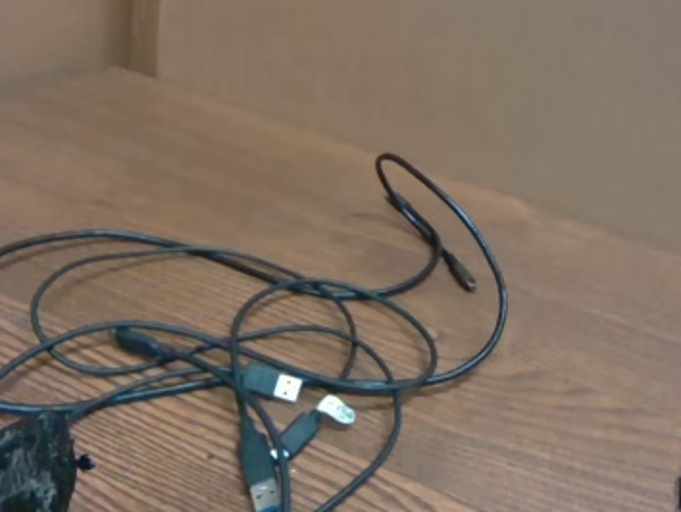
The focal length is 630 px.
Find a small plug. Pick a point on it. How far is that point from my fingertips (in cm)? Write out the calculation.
Where the fingertips would meet: at (380, 450), depth ≈ 9.5 cm
Small plug: at (266, 382), depth ≈ 33.2 cm
Forward = object depth − fingertip depth = 33.2 − 9.5 = 23.7 cm
Right of the fingertips ≈ -6.3 cm
Down from the fingertips ≈ 4.7 cm
Straight-line distance = √(forward² + right² + down²) = √(23.7² + (-6.3)² + 4.7²) = 25.0 cm
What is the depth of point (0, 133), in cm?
52.9
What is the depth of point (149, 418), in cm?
30.5
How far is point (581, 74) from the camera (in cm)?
56.4
